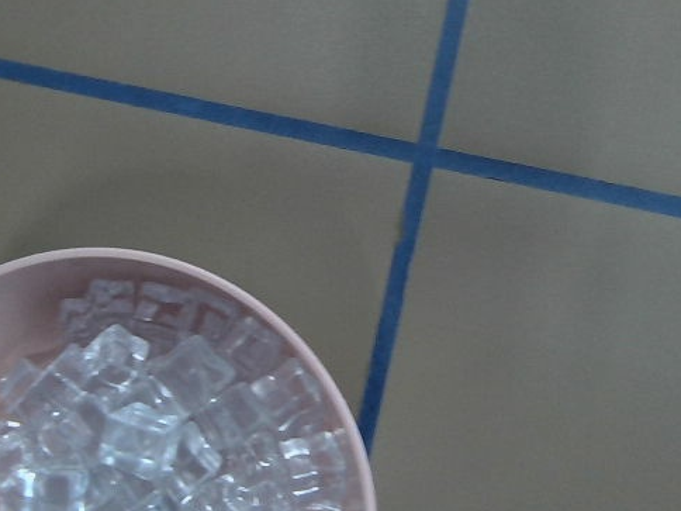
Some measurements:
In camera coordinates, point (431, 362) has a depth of 0.327 meters.
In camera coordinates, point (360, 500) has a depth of 0.243 meters.
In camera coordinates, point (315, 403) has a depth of 0.274 meters.
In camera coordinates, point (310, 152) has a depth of 0.328 meters.
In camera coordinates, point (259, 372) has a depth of 0.274 meters.
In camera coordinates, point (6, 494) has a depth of 0.275 meters.
